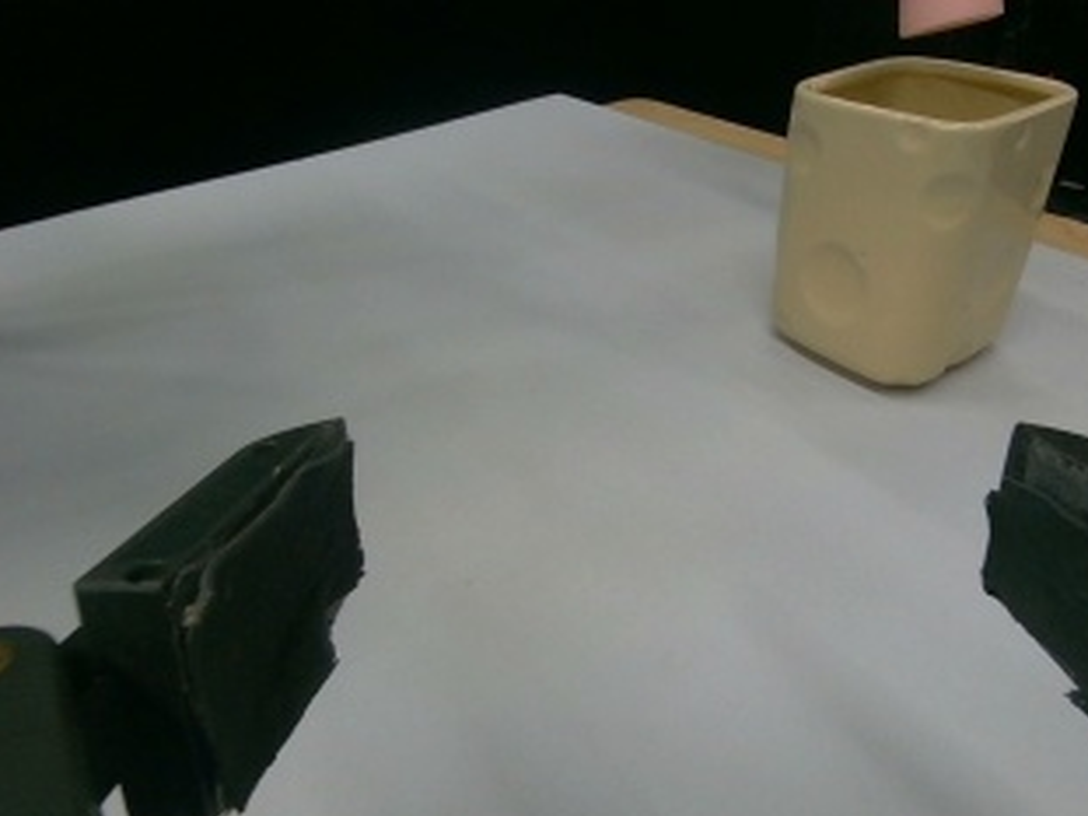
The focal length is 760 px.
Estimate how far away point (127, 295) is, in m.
0.412
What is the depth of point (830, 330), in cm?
31.4
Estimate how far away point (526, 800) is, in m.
0.186
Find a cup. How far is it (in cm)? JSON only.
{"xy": [911, 218], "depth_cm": 26.6}
